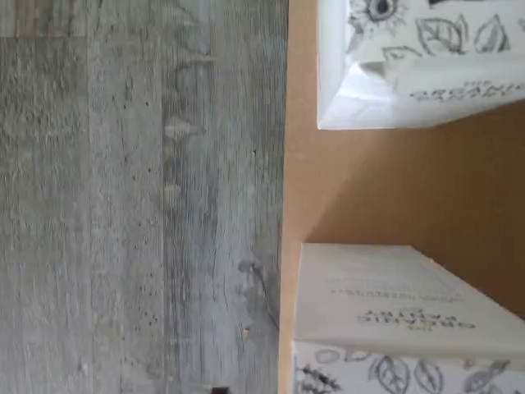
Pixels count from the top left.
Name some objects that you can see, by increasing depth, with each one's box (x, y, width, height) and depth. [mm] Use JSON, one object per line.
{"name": "white printed box", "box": [317, 0, 208, 129], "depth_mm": 111}
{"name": "white printed box", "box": [290, 244, 235, 150], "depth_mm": 133}
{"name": "brown cardboard sheet", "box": [279, 0, 246, 394], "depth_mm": 289}

